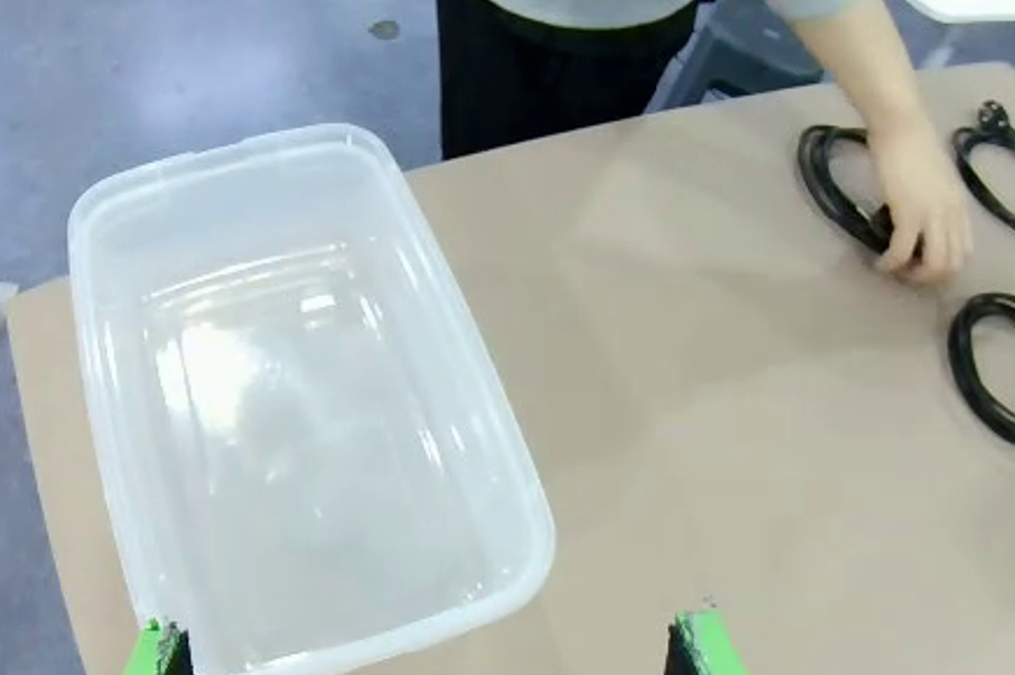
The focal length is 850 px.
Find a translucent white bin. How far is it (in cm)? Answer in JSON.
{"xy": [327, 503], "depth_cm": 52.8}
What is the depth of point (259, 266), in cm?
59.7
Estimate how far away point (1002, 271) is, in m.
0.683
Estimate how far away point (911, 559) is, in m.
0.544
